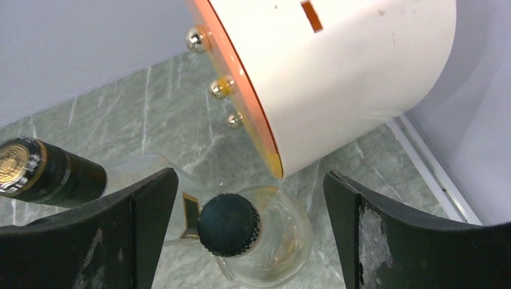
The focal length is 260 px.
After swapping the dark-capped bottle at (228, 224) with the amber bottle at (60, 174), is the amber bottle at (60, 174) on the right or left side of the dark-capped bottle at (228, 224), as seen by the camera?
right
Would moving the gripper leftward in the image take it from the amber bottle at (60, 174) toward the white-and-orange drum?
no
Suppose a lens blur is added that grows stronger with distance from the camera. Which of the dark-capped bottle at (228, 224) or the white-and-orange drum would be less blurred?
the dark-capped bottle
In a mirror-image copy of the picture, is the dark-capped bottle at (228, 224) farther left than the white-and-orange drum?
no
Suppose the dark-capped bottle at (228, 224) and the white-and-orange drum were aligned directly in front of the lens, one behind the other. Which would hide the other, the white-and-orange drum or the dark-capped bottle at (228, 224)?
the dark-capped bottle
